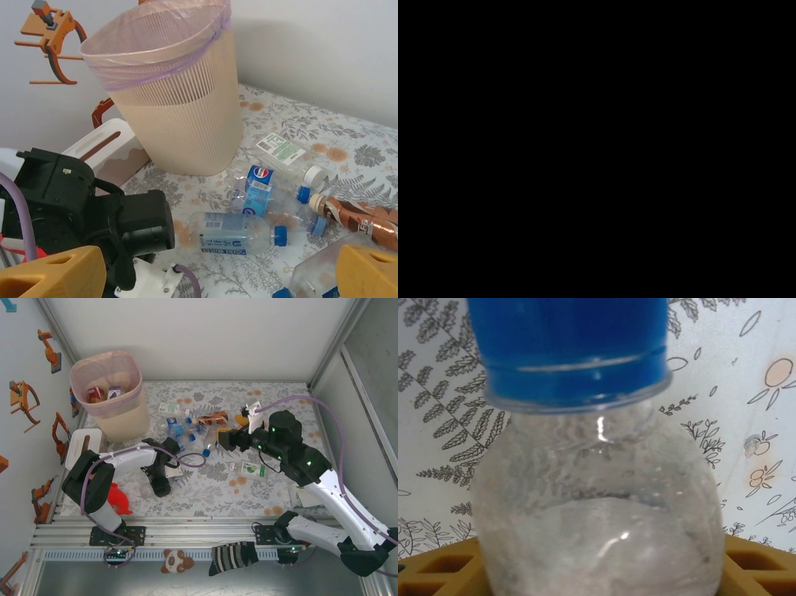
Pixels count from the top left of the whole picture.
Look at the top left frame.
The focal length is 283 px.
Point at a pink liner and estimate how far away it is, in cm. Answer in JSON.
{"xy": [164, 63], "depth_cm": 41.5}
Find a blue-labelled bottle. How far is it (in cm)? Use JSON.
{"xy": [236, 233], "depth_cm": 44.4}
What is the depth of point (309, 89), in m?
0.76
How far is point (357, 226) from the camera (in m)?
0.42
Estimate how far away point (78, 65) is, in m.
0.69
